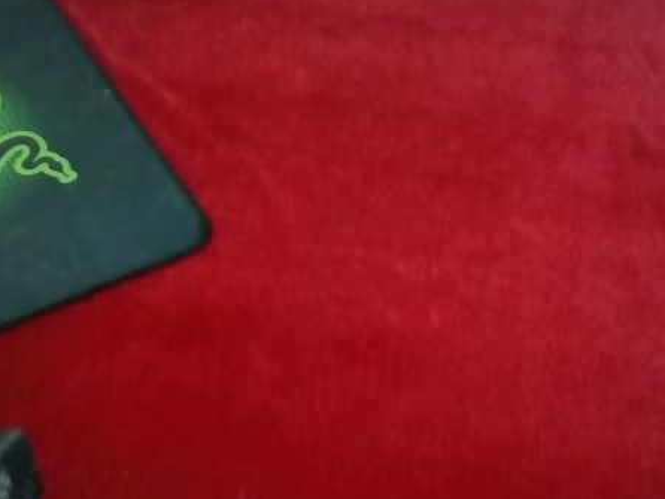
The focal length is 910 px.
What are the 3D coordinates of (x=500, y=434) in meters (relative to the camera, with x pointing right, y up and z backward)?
(0.075, -0.083, -0.404)

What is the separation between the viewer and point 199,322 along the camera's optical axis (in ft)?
1.426

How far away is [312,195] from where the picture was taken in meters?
0.491

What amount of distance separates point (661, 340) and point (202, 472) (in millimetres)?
228

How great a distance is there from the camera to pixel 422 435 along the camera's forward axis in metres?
0.402

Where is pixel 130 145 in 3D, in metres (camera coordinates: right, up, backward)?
(-0.111, 0.057, -0.503)

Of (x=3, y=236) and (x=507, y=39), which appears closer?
(x=3, y=236)

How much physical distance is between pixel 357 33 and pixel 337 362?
248 millimetres

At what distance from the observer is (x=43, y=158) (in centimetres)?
49.3

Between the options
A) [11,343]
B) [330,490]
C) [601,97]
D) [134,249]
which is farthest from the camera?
[601,97]

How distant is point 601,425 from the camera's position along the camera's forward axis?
1.345ft

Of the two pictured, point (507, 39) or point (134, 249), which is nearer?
point (134, 249)

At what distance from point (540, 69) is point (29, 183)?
31.2cm

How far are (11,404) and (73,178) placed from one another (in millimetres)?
134

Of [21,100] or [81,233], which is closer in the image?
[81,233]

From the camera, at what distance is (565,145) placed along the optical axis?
1.726 feet

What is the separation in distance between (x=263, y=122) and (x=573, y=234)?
0.185 m

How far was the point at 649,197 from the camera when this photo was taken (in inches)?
19.82

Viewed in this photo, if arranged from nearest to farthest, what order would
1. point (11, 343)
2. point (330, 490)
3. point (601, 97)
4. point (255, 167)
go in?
point (330, 490) < point (11, 343) < point (255, 167) < point (601, 97)

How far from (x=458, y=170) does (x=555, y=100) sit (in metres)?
0.090

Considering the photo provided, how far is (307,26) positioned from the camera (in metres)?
0.584

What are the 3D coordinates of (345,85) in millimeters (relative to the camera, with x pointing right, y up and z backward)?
(8, 99, -550)

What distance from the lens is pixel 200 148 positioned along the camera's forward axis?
0.509 m
